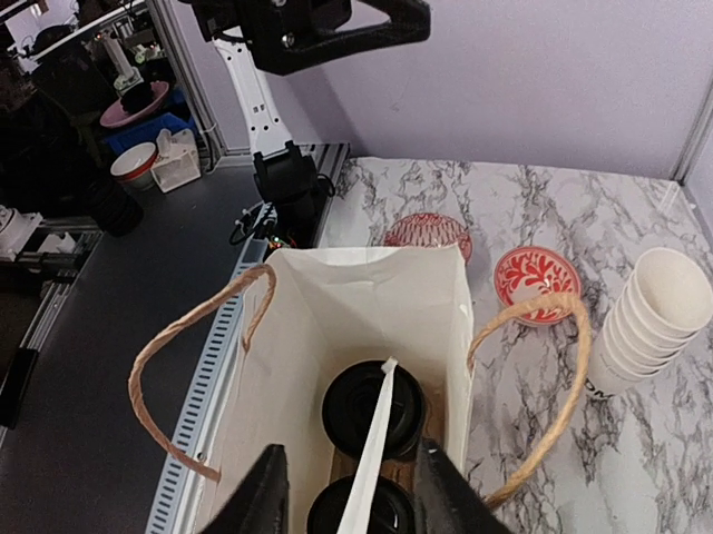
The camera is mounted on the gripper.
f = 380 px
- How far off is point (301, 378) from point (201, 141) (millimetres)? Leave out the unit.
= 721
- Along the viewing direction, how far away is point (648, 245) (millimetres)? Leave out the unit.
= 499
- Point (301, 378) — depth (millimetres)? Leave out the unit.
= 278
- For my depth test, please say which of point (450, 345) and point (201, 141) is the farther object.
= point (201, 141)
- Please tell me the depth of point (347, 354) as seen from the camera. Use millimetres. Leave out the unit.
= 333
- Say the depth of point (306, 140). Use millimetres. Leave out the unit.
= 776
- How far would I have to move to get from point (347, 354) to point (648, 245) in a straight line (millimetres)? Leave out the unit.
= 537
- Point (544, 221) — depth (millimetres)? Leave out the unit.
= 562
